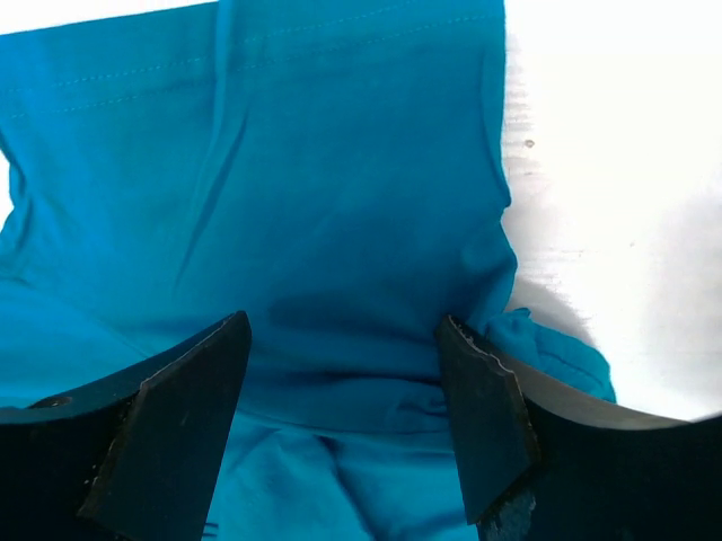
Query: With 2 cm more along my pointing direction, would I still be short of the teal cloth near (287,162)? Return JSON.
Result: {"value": true}
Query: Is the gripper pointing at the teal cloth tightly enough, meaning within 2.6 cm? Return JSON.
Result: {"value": false}
